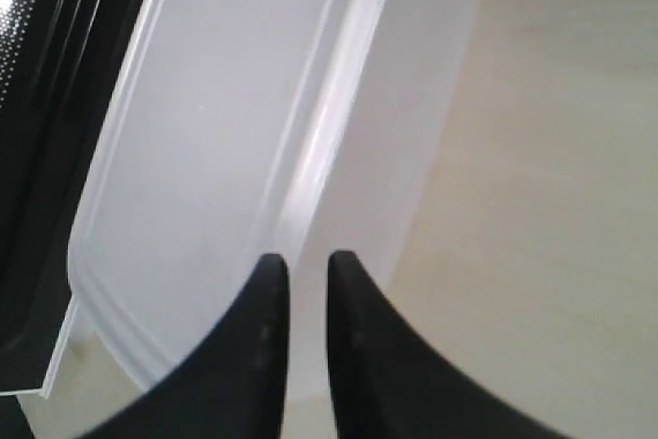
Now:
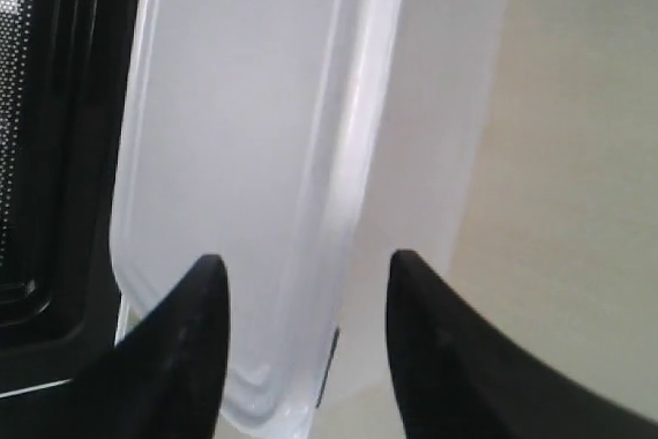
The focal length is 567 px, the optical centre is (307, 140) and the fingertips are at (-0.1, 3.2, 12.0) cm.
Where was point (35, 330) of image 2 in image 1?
out of view
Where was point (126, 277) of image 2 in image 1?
[78, 277]
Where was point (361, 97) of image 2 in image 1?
[328, 116]
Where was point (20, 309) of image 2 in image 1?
out of view
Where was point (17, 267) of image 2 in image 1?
out of view
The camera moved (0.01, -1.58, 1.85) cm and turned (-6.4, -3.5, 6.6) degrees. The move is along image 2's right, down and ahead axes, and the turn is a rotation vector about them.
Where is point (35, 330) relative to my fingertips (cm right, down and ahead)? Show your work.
Match in image 1: out of view, so can't triangulate
Depth ≈ 32.4 cm
Right of the camera ≈ -15.4 cm
Down from the camera ≈ 10.8 cm
Offset = (right, down, depth) − fingertips = (-15.4, 10.8, 32.4) − (-0.1, 3.2, 12.0) = (-15.3, 7.6, 20.4) cm
Between the fingers? no
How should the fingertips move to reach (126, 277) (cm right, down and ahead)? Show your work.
Match in image 1: (78, 277)
Lens distortion: small
Without the rotation = (78, 277) rotated by (6.4, 3.5, -6.6) degrees = (135, 232)
Disparity in y = 232 − 277 = -45 px
Pixels from centre = 232 − 140 = 92 px
Depth = (focal length × move down − pixels from centre × move ahead) ÷ disparity = (567 × (-1.58) − 92 × 1.85) ÷ (-45) = (-895.86 − 170.2) ÷ (-45) = -1066.06 ÷ (-45) = 23.7 cm
Right of the camera = (x − centre x) × depth ÷ focal length = (126 − 307) × 23.7 ÷ 567 = -7.6 cm
Down from the camera = (y − centre y) × depth ÷ focal length = (277 − 140) × 23.7 ÷ 567 = 5.7 cm
Offset = (right, down, depth) − fingertips = (-7.6, 5.7, 23.7) − (-0.1, 3.2, 12.0) = (-7.5, 2.5, 11.7) cm
Between the fingers? no
